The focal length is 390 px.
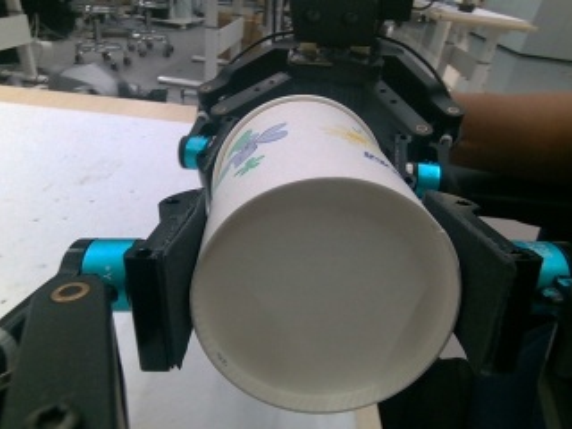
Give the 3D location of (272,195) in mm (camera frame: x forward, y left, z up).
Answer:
(72, 3, 3)

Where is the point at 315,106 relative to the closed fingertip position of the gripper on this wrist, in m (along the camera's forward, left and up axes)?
(0.013, -0.002, 0.042)

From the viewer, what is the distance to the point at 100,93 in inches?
69.35

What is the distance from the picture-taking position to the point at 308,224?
7.4 cm

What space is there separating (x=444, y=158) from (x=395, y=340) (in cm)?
10.9

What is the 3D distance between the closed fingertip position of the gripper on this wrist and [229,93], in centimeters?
11.4

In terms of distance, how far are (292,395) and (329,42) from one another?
0.170m

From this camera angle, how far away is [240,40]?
307.4 cm

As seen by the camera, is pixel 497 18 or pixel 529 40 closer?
pixel 497 18

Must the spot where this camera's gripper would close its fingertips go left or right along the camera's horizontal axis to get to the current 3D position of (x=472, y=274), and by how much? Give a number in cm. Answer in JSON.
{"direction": "right", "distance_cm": 3.1}

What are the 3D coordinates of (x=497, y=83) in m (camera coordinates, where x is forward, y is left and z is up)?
(3.946, -2.147, 1.333)

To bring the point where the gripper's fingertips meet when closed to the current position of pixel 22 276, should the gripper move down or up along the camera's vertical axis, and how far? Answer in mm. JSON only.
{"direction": "down", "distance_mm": 31}

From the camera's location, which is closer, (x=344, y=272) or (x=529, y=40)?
(x=344, y=272)

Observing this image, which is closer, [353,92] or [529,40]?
[353,92]

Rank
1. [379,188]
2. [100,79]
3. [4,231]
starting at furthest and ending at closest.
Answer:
[100,79] → [4,231] → [379,188]

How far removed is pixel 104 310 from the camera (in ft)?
0.207

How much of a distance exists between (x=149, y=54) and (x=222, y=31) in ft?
3.349

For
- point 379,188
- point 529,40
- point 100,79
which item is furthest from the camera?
point 529,40

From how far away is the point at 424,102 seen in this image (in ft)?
0.611

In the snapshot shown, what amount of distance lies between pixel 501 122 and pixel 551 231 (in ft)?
0.465

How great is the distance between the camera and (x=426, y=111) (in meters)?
0.186

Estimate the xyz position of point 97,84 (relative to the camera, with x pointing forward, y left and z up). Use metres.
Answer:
(1.758, 0.867, 0.595)

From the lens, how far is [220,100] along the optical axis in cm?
19.2

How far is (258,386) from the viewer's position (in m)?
0.082

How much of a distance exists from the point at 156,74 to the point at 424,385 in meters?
2.948

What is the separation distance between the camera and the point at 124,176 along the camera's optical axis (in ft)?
1.155

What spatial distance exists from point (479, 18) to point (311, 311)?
2852 millimetres
